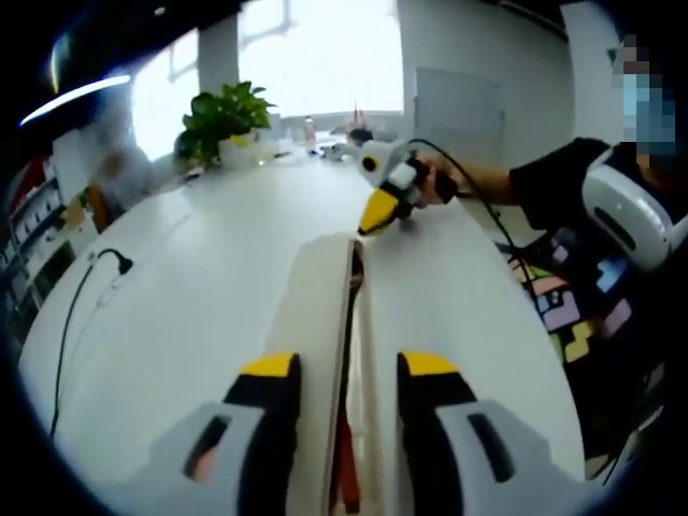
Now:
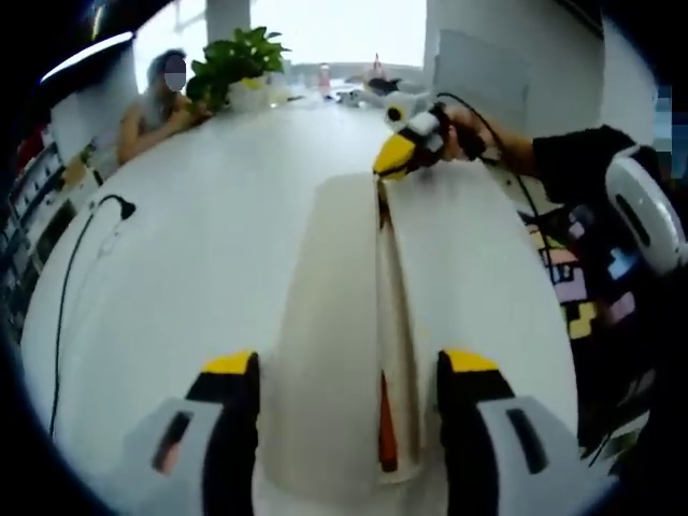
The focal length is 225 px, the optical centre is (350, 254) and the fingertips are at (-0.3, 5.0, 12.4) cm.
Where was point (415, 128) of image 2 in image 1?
[395, 182]
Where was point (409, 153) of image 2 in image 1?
[392, 209]
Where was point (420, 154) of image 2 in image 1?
[402, 208]
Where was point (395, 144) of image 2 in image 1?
[378, 201]
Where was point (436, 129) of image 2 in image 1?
[415, 180]
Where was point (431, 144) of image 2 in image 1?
[411, 197]
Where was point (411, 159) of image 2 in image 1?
[393, 214]
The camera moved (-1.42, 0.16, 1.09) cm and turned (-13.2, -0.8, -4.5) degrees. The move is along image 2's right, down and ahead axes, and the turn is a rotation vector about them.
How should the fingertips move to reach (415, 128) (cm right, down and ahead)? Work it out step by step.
In image 1: (395, 182)
Lens distortion: too large to triangulate
Estimated depth: about 18.9 cm
Right of the camera: about 6.4 cm
Down from the camera: about -12.4 cm
From the fingertips = (right, down, depth) - fingertips = (6.4, -12.4, 18.9) - (-0.3, 5.0, 12.4) = (6.7, -17.4, 6.5) cm
Between the fingers? no
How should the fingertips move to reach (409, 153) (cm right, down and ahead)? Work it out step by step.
In image 1: (392, 209)
Lens distortion: too large to triangulate
Estimated depth: about 18.9 cm
Right of the camera: about 5.5 cm
Down from the camera: about -9.5 cm
From the fingertips = (right, down, depth) - fingertips = (5.5, -9.5, 18.9) - (-0.3, 5.0, 12.4) = (5.8, -14.5, 6.5) cm
Between the fingers? no
